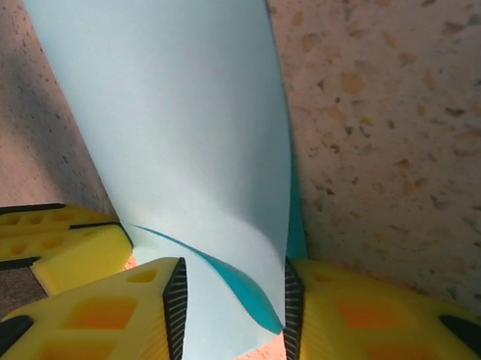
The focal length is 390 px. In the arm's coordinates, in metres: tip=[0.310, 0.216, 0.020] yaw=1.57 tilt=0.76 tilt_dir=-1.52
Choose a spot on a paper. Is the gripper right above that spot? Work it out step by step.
Paper: pixel (143, 1)
Where the gripper would land: (263, 250)
Offset right in the picture ≈ -0.038 m
Offset up in the picture ≈ 0.059 m
Picture right, in the arm's axes = (cos(yaw), sin(yaw)) = (cos(1.57), sin(1.57)) = (0.001, 1.000)
Picture up, in the arm's axes = (-sin(yaw), cos(yaw)) = (-1.000, 0.001)
Move = offset right × picture right + offset up × picture up = -0.038 × (0.001, 1.000) + 0.059 × (-1.000, 0.001) = (-0.059, -0.038) m
New position = tip + move = (0.310, 0.216) + (-0.059, -0.038) = (0.251, 0.178) m
Distance to move = √((-0.059)² + (-0.038)²) = 0.070 m
Lined up (within 0.02 m)? 0.070 ≥ 0.02, so no
